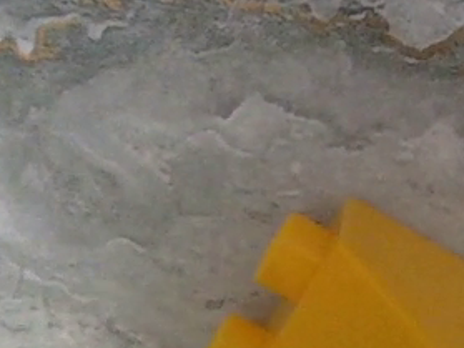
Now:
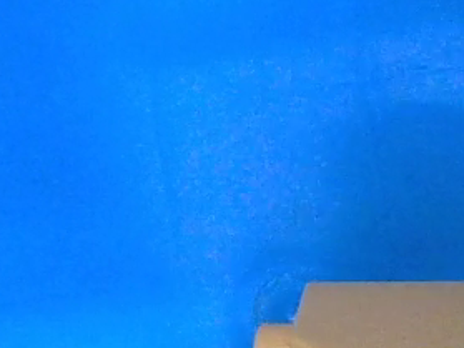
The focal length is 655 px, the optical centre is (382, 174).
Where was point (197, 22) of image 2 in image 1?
out of view
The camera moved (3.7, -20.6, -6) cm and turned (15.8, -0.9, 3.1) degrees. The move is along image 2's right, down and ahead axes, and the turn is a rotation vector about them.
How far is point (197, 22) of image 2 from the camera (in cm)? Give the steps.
Match in image 1: out of view, so can't triangulate
Depth by eye: about 12.4 cm
